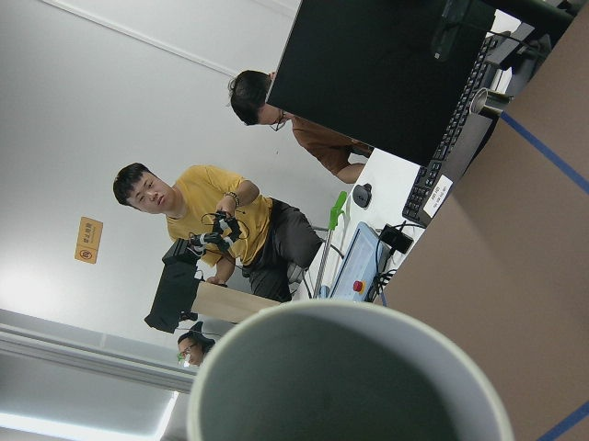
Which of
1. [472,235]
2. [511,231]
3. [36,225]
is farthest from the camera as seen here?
[36,225]

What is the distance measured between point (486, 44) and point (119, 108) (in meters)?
2.26

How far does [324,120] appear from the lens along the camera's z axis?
71.0 cm

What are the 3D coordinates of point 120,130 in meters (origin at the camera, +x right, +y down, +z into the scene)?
(-1.083, -0.553, 2.632)

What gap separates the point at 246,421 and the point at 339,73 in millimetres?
623

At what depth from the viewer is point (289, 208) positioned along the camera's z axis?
6.958 feet

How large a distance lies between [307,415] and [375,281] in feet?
2.66

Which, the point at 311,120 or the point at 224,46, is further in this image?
the point at 224,46

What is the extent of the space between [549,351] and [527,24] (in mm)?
559

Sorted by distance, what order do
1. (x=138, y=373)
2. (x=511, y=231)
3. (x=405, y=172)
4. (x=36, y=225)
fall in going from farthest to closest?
(x=36, y=225), (x=405, y=172), (x=138, y=373), (x=511, y=231)

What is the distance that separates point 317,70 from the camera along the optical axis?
0.69 m

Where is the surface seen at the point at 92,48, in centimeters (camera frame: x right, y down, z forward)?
(-114.7, -97.1, 240.3)

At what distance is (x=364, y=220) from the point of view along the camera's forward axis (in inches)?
52.19

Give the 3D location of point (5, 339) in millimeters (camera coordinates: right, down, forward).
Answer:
(-590, 247, 864)

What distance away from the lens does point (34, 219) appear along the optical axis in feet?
9.46

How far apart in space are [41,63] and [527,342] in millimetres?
2789

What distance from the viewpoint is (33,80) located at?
8.083 feet

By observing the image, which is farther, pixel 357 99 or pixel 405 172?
pixel 405 172

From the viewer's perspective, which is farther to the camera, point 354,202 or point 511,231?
point 354,202

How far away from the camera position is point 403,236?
3.323 feet

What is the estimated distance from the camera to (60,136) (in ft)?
8.62

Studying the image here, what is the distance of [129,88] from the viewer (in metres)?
2.52

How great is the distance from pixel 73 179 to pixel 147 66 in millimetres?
914
